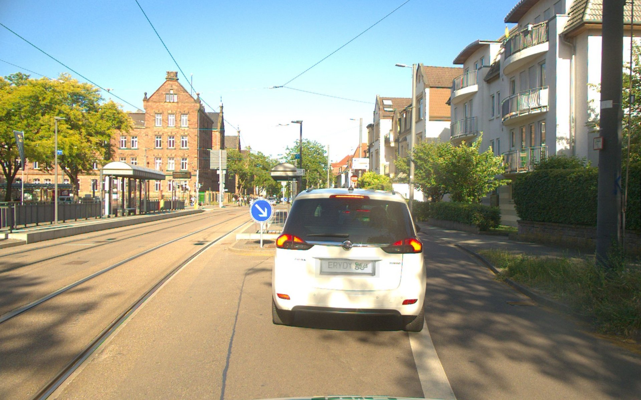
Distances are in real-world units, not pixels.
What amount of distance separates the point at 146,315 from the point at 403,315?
3.37m

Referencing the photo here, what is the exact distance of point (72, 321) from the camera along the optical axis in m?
6.70

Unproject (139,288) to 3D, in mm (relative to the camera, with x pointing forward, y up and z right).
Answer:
(9146, -1485, -3164)

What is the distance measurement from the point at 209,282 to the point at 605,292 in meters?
6.45

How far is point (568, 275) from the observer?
907cm

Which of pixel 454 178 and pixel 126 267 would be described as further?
pixel 454 178

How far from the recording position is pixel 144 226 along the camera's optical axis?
27846 millimetres

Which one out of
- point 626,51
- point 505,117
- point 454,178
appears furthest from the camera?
point 505,117

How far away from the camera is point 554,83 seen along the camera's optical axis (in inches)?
993

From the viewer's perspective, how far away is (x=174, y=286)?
9.33 metres

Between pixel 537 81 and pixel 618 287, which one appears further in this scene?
pixel 537 81

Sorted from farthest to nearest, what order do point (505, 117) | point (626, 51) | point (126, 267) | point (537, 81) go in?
point (505, 117)
point (537, 81)
point (126, 267)
point (626, 51)

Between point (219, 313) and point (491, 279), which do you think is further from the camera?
point (491, 279)

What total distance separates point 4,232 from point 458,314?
54.3 feet

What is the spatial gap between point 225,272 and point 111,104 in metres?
49.8

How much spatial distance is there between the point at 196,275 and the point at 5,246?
8.58m

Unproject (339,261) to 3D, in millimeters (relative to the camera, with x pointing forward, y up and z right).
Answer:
(5828, -663, 145)

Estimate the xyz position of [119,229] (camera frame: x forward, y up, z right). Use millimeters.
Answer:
(25591, -1466, -9782)

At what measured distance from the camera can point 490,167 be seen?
95.3 ft

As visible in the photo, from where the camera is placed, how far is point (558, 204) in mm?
16418

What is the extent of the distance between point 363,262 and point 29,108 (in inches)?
2132

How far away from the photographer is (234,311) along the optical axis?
7.32 m

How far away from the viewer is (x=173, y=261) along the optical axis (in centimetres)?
1288
